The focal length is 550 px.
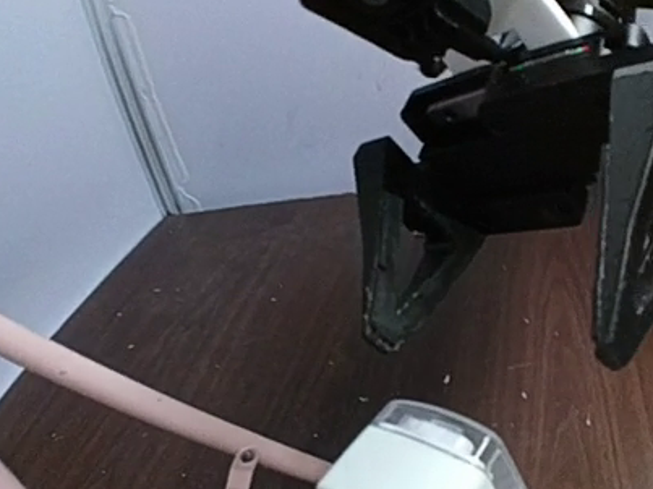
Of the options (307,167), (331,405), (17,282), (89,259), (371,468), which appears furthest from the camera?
(307,167)

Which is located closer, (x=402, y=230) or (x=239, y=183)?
(x=402, y=230)

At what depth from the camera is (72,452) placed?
0.454 meters

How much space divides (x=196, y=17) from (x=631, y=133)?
77.5cm

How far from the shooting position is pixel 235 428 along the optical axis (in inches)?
8.80

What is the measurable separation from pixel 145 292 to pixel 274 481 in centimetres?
39.0

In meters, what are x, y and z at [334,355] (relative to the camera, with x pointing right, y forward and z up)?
(0.007, 0.480, -0.099)

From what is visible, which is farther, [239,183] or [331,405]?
[239,183]

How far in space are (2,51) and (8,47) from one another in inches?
0.54

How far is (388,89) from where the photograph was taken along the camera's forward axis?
751 mm

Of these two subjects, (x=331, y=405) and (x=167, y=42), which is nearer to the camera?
(x=331, y=405)

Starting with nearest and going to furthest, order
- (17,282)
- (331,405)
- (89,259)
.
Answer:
(331,405), (17,282), (89,259)

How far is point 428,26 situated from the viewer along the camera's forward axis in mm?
147

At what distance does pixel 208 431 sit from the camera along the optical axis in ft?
0.696

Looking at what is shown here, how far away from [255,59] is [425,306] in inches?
26.56

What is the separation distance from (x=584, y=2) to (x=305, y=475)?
0.243 meters

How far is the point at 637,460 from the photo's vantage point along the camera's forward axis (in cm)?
29.6

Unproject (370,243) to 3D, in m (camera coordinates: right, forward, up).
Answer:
(0.015, 0.192, 0.000)

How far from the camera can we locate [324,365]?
472 mm

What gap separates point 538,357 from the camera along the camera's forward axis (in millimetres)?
408

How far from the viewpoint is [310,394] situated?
44.5 centimetres

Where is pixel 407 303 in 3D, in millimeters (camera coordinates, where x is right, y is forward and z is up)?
(29, 196, -21)

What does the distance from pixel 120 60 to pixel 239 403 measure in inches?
25.22
